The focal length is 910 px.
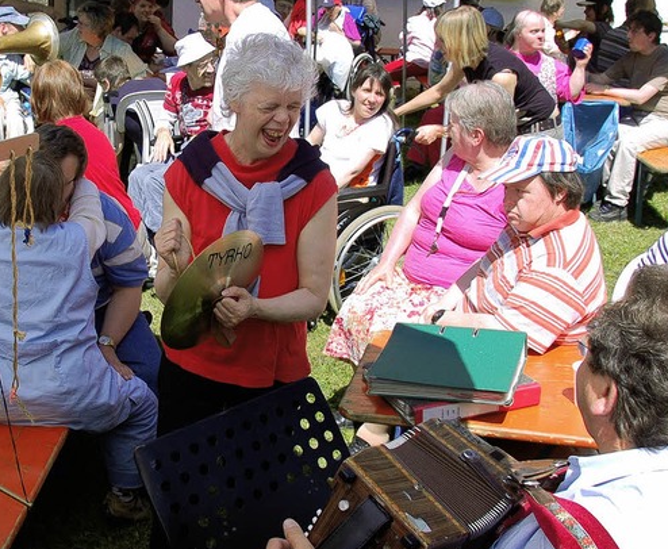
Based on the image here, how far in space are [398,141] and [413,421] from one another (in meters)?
2.69

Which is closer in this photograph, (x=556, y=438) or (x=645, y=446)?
(x=645, y=446)

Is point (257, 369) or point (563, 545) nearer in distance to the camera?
point (563, 545)

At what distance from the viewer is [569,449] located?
9.38 ft

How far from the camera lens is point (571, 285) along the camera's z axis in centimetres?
280

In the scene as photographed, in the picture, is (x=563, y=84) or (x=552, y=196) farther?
(x=563, y=84)

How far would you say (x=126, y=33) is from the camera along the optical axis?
25.2 feet

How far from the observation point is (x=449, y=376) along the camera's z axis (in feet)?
8.10

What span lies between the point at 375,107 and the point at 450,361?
2465 mm

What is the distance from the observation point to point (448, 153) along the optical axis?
3842 millimetres

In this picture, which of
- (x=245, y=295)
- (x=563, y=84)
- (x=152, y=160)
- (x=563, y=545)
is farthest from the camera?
(x=563, y=84)

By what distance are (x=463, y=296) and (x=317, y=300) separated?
3.33 ft

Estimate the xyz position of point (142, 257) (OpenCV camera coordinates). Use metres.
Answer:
(-0.70, -0.06, 3.28)

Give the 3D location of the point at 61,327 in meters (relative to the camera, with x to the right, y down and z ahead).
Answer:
(-0.82, 0.16, 2.72)

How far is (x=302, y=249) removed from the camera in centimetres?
247

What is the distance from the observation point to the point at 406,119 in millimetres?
9495

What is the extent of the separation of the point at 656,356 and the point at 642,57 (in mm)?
6305

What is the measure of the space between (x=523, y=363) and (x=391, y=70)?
7.20 m

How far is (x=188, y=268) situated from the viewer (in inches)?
85.1

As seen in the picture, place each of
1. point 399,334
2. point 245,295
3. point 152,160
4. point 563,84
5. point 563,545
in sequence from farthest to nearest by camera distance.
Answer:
point 563,84, point 152,160, point 399,334, point 245,295, point 563,545

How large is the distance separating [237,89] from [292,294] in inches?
22.6

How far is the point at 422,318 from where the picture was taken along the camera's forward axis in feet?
11.2

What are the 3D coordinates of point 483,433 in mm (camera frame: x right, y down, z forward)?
(397, 422, 2427)
